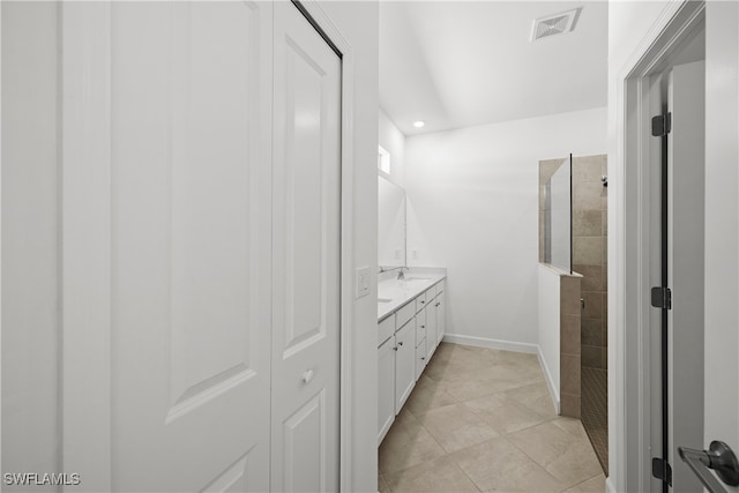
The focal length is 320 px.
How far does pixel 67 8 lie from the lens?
434mm

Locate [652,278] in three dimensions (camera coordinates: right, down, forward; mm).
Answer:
(1177, 134, 1325)

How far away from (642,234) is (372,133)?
1206 millimetres

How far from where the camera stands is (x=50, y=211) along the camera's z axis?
0.43 metres

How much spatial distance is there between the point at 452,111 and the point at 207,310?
356 cm

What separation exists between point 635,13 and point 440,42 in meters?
1.35

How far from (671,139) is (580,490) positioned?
175cm

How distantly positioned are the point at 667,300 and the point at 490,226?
104 inches

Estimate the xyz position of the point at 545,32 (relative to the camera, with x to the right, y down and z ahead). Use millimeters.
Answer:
(1234, -1498, 2238)

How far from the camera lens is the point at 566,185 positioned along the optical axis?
2.68 meters

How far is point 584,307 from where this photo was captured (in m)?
3.23

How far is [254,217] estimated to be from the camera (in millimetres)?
772

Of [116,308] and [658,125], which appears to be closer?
[116,308]

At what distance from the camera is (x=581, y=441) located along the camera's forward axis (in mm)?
2064

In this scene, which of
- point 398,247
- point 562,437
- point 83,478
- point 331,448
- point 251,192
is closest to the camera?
point 83,478

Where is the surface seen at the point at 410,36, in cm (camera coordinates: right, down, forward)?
(29, -149, 226)

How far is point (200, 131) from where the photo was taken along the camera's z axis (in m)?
0.63

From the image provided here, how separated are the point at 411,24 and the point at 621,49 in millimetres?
1277

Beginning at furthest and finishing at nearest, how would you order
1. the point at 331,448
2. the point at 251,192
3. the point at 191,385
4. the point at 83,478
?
the point at 331,448
the point at 251,192
the point at 191,385
the point at 83,478

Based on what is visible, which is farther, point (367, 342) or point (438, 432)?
point (438, 432)

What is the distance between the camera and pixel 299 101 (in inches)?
36.9

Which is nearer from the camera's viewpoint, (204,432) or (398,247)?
(204,432)

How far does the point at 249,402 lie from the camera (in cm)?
76
